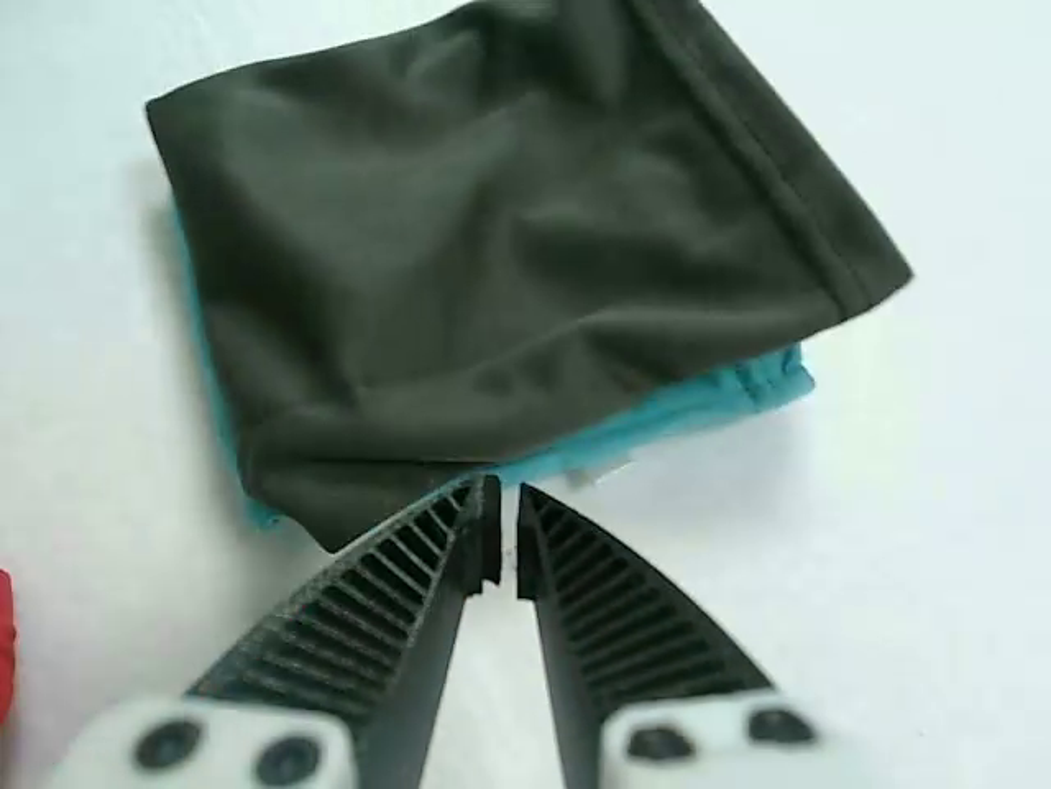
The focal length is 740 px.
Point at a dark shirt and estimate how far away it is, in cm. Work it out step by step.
Location: (495, 247)
Edge pixels: (207, 340), (773, 89)
Size in the image = sqrt((773 - 207)**2 + (340 - 89)**2) = 619 px
Physical size ~ 15.1 cm
Depth = focal length * physical size / size in the image = 740 * 15.1 / 619 = 18.1 cm
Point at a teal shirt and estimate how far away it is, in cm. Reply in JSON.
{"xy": [731, 400], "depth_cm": 18.6}
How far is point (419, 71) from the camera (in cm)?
21.4
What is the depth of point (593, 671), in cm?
8.6
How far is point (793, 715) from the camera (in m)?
0.076
